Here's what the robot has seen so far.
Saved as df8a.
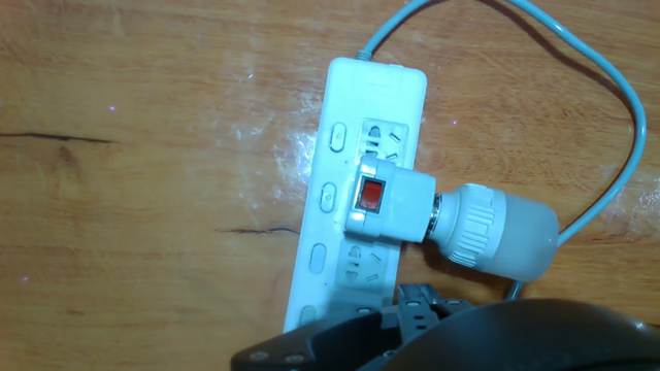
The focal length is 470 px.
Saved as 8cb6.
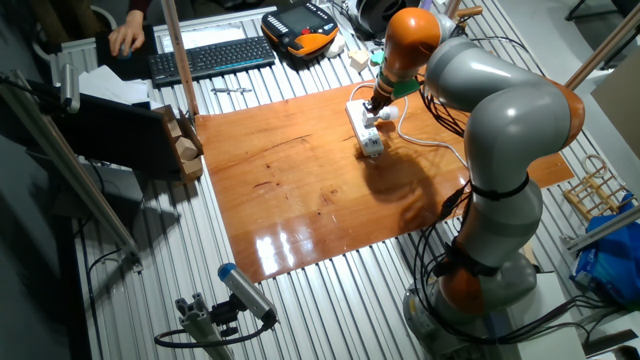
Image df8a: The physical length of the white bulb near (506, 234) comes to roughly 6.9 cm.
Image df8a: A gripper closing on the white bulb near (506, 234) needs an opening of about 4.5 cm.
